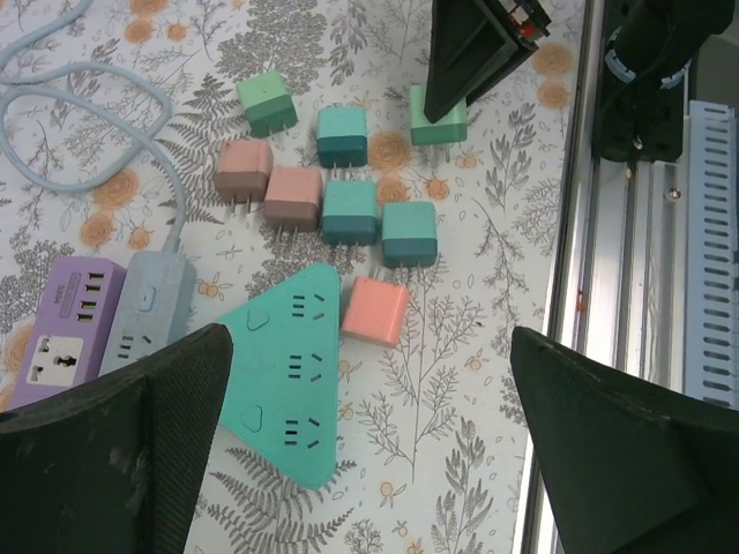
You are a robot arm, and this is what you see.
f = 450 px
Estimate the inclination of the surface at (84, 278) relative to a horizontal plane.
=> 3°
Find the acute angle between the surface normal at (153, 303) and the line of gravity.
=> 1°
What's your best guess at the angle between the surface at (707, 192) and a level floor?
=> 3°
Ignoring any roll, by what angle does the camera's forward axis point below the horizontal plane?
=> 72°
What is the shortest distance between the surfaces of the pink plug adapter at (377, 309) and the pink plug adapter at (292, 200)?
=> 2 inches
